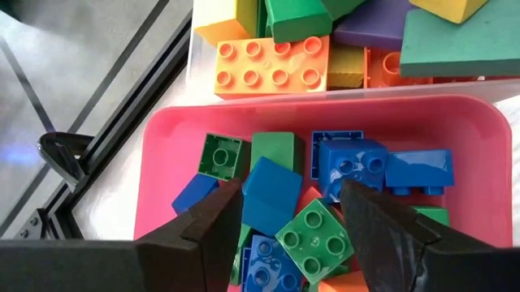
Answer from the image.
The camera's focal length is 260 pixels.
### Measure the width of the orange-red block near (264, 68) from the image. Tell me briefly.
Somewhere near 30 millimeters.

### how long is the orange-red block near (264, 68)
Tell me briefly.
About 61 millimeters.

### Between the yellow block near (224, 17) and the pink tray near (456, 122), which is at greater depth? Tell me briefly.
The yellow block, it's more distant.

